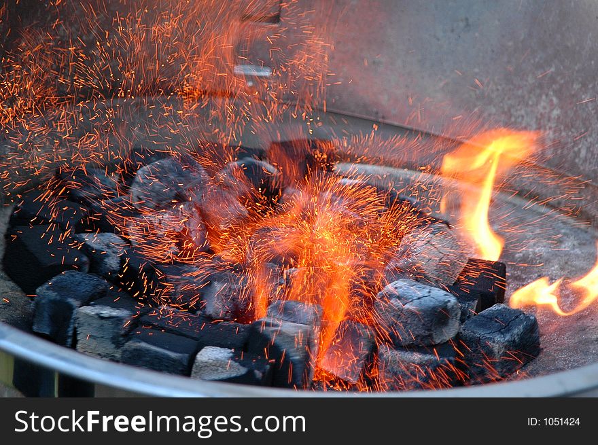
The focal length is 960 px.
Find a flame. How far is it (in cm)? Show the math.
Pixel: (483, 180)
Opposite edges: (476, 255), (497, 130)
Size in pixels = √((497 − 476)² + (255 − 130)²) = 127 px
True size ≈ 8.0 cm
Depth = focal length × true size ÷ size in pixels = 960 × 8.0 ÷ 127 = 60.5 cm
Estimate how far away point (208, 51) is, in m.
0.635
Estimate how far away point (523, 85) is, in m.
0.590
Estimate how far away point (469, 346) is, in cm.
43.0
